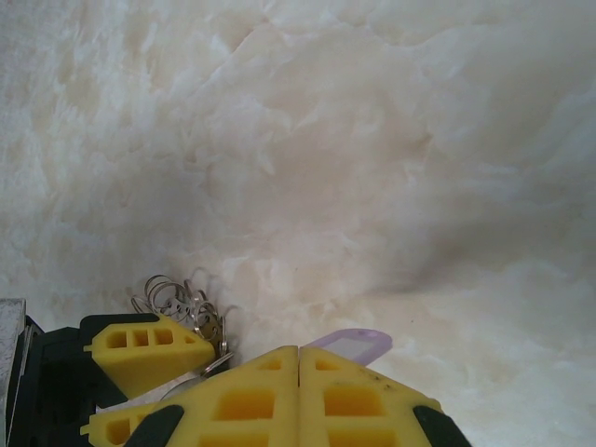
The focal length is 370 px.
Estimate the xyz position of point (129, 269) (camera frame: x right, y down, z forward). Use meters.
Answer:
(-0.130, 0.033, 0.283)

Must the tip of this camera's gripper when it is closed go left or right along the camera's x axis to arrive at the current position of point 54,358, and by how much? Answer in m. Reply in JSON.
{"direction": "left", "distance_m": 0.116}

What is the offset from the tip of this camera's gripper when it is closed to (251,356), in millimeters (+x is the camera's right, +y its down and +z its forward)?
(-27, 37, 111)

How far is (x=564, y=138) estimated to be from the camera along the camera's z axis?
0.129 m

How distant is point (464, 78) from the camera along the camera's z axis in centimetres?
15.1

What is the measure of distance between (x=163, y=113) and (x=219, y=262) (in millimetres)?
128

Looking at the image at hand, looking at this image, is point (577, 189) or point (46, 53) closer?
point (577, 189)

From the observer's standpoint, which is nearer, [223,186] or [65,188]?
[223,186]

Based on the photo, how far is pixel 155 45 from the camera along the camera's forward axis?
0.287 metres

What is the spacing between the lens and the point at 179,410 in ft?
0.206

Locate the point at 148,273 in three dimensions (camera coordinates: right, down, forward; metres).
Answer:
(-0.110, 0.034, 0.268)

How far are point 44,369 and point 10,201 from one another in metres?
0.380

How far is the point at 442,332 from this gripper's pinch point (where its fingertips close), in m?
0.080

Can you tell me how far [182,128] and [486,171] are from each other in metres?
0.200

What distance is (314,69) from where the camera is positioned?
0.642ft

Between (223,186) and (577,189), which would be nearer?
(577,189)

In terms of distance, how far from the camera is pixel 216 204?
0.231m

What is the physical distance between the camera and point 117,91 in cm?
31.6

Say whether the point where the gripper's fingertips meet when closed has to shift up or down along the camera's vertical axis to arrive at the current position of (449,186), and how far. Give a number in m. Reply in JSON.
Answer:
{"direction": "up", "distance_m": 0.052}

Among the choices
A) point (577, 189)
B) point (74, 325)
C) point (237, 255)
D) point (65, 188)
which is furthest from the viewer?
point (65, 188)

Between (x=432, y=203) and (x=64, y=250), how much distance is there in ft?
1.137

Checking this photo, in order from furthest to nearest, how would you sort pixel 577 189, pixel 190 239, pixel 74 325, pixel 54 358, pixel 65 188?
pixel 65 188 > pixel 74 325 > pixel 190 239 > pixel 54 358 > pixel 577 189

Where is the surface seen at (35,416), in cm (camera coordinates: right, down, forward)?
(-11.1, 8.0, 15.4)

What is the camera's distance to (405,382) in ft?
0.507

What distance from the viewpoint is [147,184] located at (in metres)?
0.278

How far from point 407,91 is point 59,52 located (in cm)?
41.1

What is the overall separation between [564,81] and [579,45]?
0.51 inches
